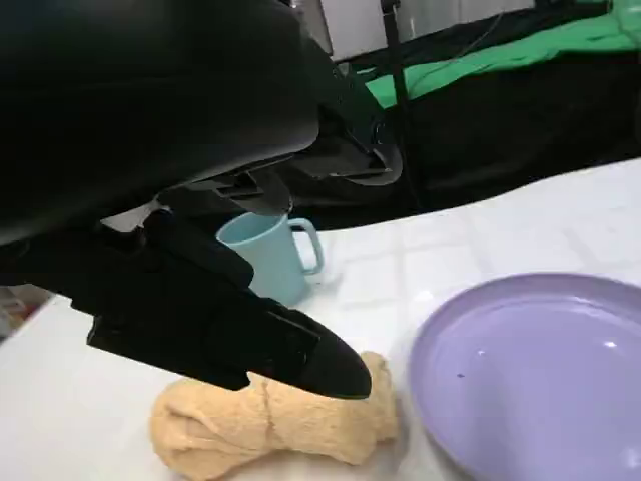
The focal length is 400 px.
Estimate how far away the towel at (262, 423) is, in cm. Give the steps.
True size ≈ 17.1 cm
Opposite edges: (151, 440), (395, 403)
Size in the image = √((395 - 151)² + (440 - 403)²) = 247 px
Distance = focal length × true size / size in the image = 400 × 17.1 / 247 = 27.7 cm
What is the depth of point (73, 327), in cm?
57.6
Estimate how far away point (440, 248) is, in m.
0.461
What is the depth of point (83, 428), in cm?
37.8
